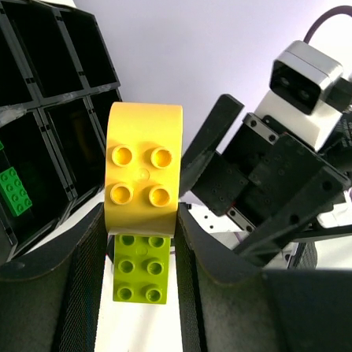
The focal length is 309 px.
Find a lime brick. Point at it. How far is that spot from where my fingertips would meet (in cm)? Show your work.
Where the fingertips would meet: pixel (141, 208), depth ≈ 14.9 cm
Lime brick: pixel (140, 267), depth ≈ 14.8 cm
Forward = object depth - fingertip depth = 14.8 - 14.9 = -0.1 cm
Right of the fingertips ≈ 0.0 cm
Down from the fingertips ≈ 2.9 cm
Total distance = √(forward² + right² + down²) = √((-0.1)² + 0.0² + 2.9²) = 2.9 cm
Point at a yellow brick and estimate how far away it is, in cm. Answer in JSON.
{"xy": [142, 165], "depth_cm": 12.9}
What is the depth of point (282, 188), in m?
0.243
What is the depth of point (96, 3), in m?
0.696
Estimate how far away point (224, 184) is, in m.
0.276
